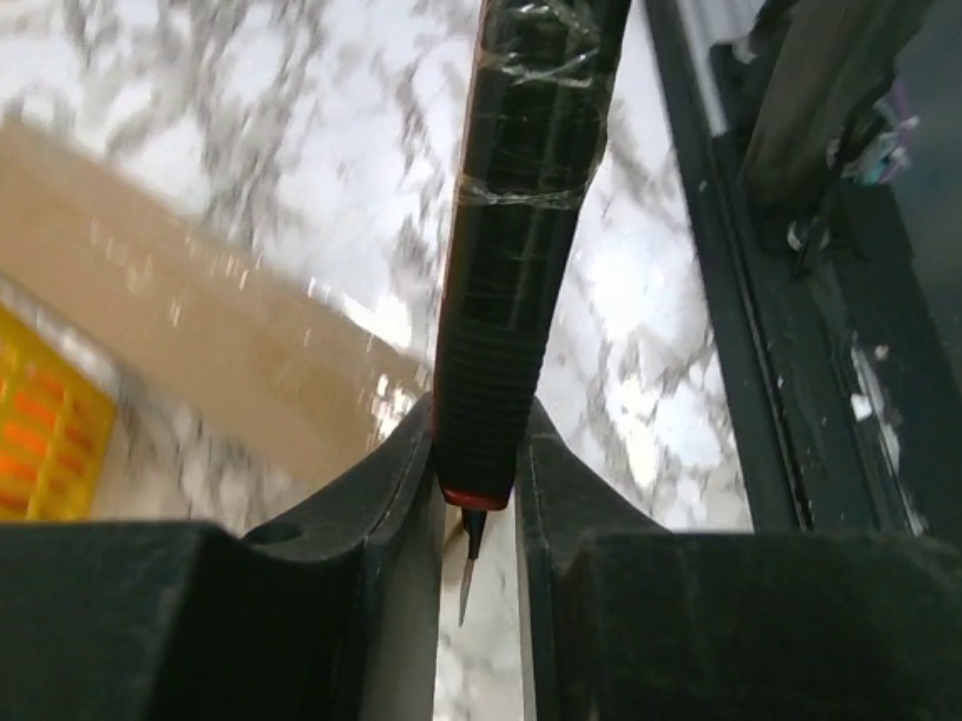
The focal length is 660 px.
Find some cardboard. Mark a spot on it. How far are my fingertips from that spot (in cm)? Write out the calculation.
Where the fingertips would meet: pixel (481, 410), depth ≈ 14.9 cm
Cardboard: pixel (183, 306), depth ≈ 24.9 cm
Ahead = object depth − fingertip depth = 24.9 − 14.9 = 10.0 cm
Right of the fingertips ≈ -11.9 cm
Down from the fingertips ≈ -2.7 cm
Straight-line distance = √(ahead² + right² + down²) = √(10.0² + (-11.9)² + (-2.7)²) = 15.8 cm
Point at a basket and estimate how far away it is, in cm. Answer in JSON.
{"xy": [42, 420], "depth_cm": 33.3}
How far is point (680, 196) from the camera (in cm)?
49.7
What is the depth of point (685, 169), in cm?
51.3
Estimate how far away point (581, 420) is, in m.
0.428
